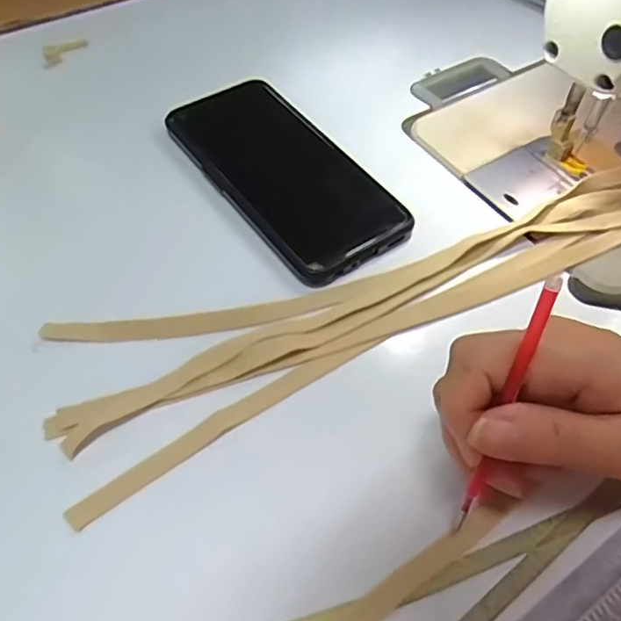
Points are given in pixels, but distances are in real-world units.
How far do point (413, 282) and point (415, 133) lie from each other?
0.128 m

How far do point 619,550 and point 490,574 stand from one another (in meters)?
0.056

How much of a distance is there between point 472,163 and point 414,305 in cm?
12.4

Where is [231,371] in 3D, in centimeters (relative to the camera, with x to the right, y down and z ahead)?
(-3.7, 2.9, 27.9)

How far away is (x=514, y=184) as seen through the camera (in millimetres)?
370

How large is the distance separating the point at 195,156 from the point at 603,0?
0.231 meters

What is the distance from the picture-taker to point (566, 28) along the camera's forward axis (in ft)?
1.002

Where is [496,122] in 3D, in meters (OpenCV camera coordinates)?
(0.127, -0.128, 0.405)

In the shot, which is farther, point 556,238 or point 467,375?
point 556,238

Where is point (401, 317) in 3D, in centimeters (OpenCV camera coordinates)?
(4.7, 0.4, 30.5)

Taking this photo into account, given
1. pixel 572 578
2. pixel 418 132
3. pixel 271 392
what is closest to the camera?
pixel 572 578

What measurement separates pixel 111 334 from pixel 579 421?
0.691 feet

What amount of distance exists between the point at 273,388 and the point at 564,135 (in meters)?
0.243

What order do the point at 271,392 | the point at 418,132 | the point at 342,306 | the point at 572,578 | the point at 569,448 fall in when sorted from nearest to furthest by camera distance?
the point at 569,448
the point at 572,578
the point at 271,392
the point at 342,306
the point at 418,132

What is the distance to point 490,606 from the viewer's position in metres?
0.228

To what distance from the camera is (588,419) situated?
205 mm

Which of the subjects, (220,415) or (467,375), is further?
(220,415)

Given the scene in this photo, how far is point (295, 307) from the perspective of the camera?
0.303m

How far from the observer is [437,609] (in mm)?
227

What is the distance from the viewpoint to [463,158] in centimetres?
38.1

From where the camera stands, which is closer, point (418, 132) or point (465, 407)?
point (465, 407)

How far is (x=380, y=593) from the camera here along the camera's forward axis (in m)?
0.231

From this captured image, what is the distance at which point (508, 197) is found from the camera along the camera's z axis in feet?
1.183
